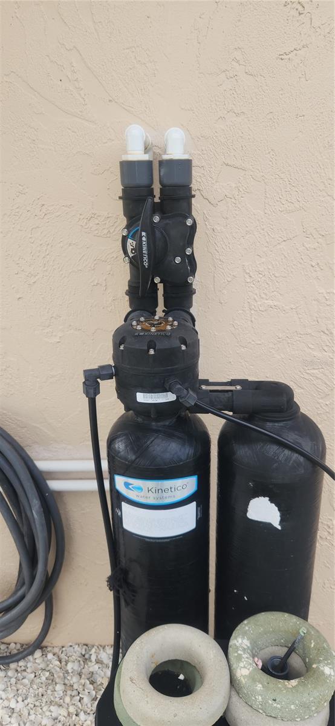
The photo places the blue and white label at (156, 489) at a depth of 1.20 m.
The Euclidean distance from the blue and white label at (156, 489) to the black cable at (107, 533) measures 0.18 m.
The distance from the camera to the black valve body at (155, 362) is 1.11 m.
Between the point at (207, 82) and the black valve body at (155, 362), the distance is 0.62 m.
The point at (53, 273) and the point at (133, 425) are 0.43 m apart.
